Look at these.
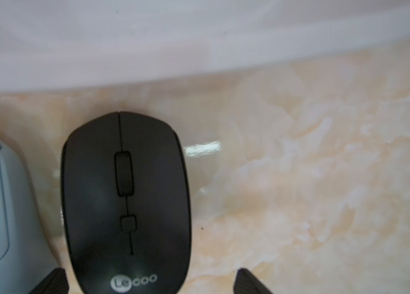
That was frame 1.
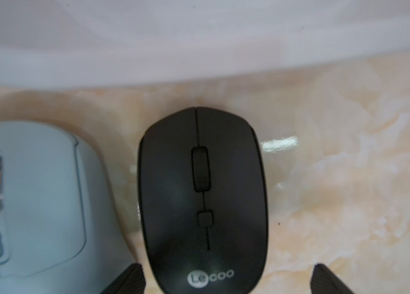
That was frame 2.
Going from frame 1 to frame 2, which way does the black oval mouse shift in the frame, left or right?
right

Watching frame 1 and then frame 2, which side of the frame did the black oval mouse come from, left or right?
left

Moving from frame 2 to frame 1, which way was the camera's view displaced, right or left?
right

